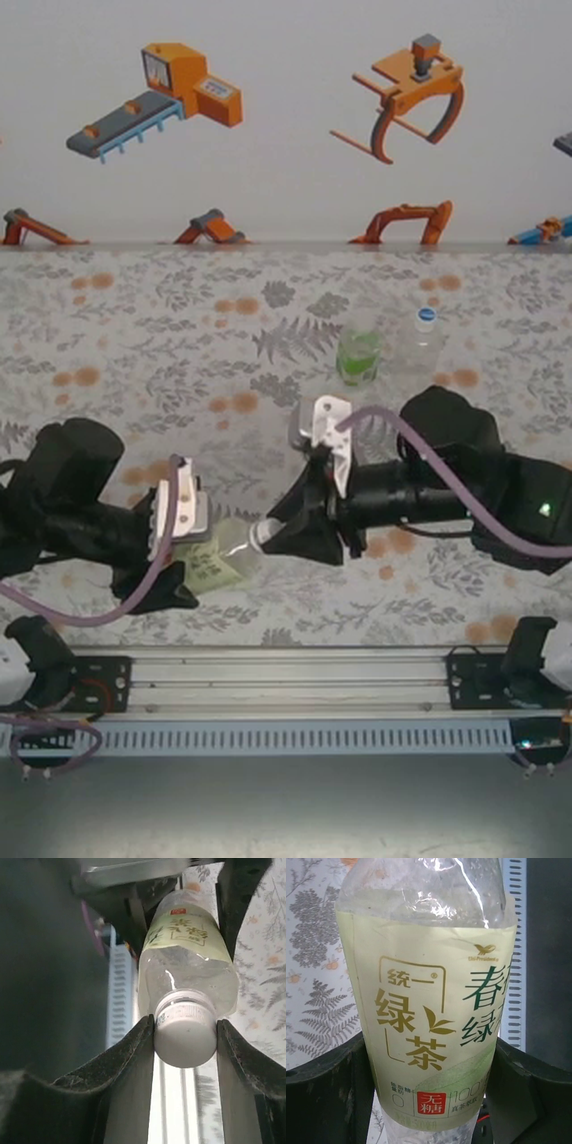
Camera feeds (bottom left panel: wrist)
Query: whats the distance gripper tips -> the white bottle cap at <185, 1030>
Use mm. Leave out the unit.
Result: 27
